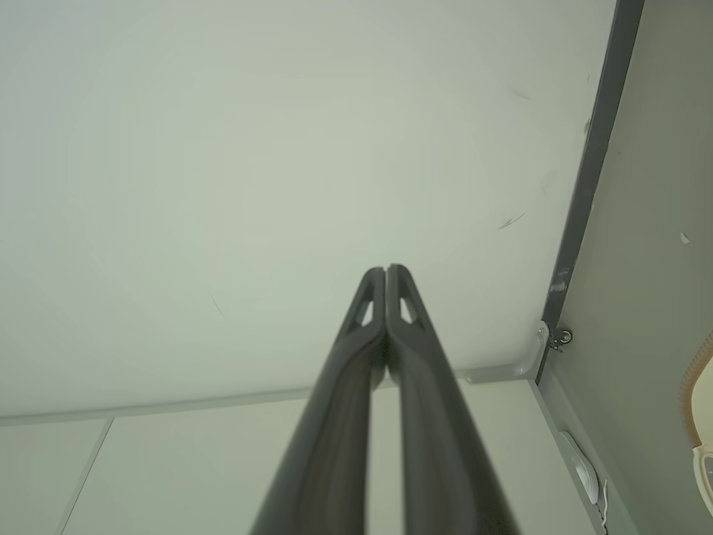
Depth to the spot at pixel (82, 413), please. Measure in cm.
Answer:
106.5
Depth ordering question: the spot at pixel (303, 29) in front of the spot at pixel (166, 471) relative to the camera? (yes/no)
Answer:
Yes.
The spot at pixel (531, 483) — depth, in cm?
Answer:
81.2
Estimate how far from the lens the spot at pixel (538, 479) is. Measure in cm.
Answer:
81.5
The spot at pixel (30, 74) is how far from the camera, in cm?
Answer:
55.2
Checking: how far is the spot at pixel (629, 87) from my camera right now, in cm?
Answer:
58.6
How far is the spot at pixel (629, 87) located from the spot at pixel (303, 29), in cm?
Answer:
53.6
